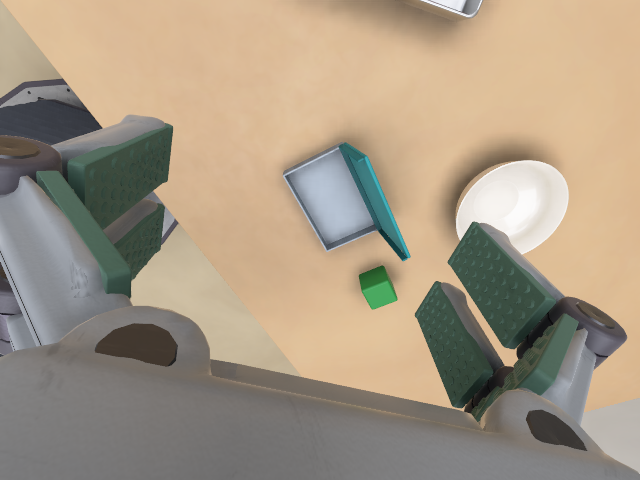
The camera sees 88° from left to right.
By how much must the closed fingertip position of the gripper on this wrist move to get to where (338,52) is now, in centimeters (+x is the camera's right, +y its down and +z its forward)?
(2.7, -24.1, 29.7)

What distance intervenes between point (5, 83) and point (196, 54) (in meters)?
1.211

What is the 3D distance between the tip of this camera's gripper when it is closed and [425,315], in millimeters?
59

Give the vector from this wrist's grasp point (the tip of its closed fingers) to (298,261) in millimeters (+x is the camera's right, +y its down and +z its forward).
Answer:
(-36, 40, 457)

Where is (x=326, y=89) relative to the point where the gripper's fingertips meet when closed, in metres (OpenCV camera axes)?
(0.011, -0.203, 0.319)

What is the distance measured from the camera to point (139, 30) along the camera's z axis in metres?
0.412

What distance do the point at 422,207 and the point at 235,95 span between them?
1.082 feet

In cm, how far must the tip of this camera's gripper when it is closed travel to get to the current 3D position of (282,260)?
46.2

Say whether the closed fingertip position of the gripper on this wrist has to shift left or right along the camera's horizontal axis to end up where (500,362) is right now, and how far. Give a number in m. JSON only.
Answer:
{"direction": "right", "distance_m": 0.062}

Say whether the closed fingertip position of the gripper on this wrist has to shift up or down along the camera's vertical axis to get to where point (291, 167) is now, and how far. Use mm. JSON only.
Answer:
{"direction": "up", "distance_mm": 108}

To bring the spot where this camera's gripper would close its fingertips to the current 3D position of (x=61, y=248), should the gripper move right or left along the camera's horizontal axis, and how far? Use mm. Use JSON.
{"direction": "left", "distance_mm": 36}

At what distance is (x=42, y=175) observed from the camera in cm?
6.1

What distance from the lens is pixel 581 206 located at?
1.768ft

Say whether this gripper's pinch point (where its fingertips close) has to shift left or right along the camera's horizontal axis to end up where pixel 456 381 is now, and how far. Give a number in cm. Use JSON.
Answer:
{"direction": "right", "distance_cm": 4.9}

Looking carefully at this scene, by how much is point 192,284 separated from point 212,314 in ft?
0.661

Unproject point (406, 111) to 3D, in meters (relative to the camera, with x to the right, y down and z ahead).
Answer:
(0.122, -0.181, 0.463)

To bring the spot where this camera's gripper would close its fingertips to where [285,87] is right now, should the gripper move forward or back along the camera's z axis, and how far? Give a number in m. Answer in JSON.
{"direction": "forward", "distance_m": 0.317}

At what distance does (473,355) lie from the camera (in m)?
0.107

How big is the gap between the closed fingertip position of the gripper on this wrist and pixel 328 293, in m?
0.504

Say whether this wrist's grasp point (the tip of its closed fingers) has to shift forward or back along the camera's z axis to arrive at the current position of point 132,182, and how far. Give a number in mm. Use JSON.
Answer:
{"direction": "back", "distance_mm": 39}
